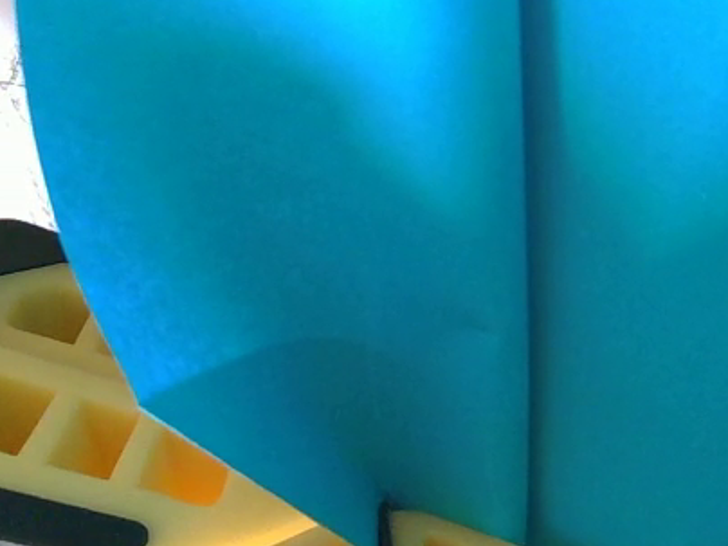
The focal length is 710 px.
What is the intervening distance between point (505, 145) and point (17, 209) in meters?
0.221

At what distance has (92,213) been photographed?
0.059 m

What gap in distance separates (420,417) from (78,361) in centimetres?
4.9

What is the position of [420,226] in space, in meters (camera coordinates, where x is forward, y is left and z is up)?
(0.066, -0.005, 0.004)

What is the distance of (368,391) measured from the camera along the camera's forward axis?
0.239 feet

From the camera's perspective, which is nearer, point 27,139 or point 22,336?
point 22,336

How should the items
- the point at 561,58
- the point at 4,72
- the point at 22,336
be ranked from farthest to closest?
the point at 4,72, the point at 22,336, the point at 561,58

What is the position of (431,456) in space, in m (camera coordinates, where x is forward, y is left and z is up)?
(0.078, -0.007, -0.020)

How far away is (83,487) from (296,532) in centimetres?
2.6

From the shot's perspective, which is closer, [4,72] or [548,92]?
[548,92]

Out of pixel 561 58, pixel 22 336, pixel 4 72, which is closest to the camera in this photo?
pixel 561 58

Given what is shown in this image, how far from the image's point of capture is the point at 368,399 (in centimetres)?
7.3

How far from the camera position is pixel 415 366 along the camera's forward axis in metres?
0.072

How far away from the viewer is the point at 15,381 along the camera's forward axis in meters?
0.089

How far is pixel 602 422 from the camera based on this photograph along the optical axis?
6.8 cm

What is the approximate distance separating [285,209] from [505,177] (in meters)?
0.020

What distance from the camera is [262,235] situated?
0.207 feet

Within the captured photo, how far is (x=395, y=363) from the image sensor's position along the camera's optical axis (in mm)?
72

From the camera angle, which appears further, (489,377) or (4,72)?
(4,72)

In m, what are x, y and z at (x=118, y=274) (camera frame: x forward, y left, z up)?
(0.062, 0.022, 0.000)

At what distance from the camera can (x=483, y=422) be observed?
0.075 meters

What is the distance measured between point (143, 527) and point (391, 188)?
0.049 metres

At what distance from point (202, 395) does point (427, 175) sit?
0.098 ft
